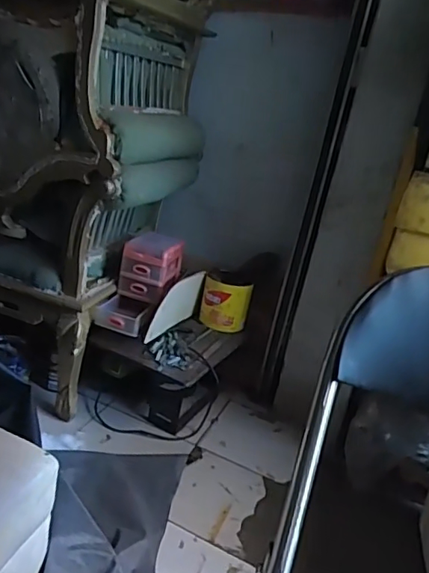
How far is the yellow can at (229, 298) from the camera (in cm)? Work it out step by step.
Edges: (226, 270), (226, 333)
Physical size ≈ 19.8 cm
Size in pixels = 333 − 270 = 63 px
Focal length ≈ 520 px
Depth = focal length × physical size / size in pixels = 520 × 19.8 / 63 = 163.4 cm
